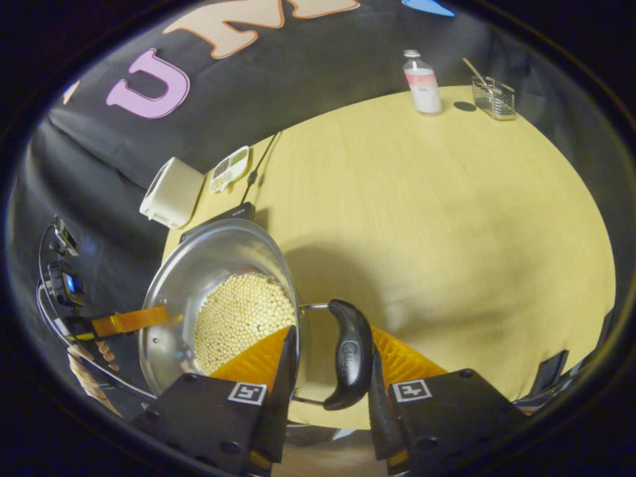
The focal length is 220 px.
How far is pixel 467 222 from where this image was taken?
247mm

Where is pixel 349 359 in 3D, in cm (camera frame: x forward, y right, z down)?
(9.7, 1.7, 7.4)

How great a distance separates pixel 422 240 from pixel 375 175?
16.0 cm

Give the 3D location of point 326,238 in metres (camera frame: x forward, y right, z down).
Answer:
(0.344, 0.013, -0.001)

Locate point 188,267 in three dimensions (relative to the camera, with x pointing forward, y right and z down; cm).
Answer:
(24.9, -17.6, 4.4)

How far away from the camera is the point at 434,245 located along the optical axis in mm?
257

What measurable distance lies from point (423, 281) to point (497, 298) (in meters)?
0.110

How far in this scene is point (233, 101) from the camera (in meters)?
0.436

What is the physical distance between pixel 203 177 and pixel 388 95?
66.9 cm

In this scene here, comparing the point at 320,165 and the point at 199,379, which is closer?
the point at 199,379

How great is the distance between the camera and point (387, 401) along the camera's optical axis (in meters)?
0.057

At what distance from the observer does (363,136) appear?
41.1cm

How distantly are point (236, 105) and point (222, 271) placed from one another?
20.39 inches

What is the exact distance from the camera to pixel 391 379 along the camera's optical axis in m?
0.074

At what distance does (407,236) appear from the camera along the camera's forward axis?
28.0 centimetres

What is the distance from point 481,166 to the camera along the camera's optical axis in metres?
0.262

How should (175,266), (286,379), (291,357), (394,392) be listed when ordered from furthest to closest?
(175,266)
(291,357)
(286,379)
(394,392)

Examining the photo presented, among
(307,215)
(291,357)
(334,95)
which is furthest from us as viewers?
(334,95)

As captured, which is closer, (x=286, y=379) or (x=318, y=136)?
(x=286, y=379)

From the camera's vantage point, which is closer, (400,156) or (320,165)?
(400,156)

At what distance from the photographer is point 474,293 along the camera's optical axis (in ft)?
0.678

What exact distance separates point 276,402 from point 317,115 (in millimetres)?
677

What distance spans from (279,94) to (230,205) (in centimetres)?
36.3
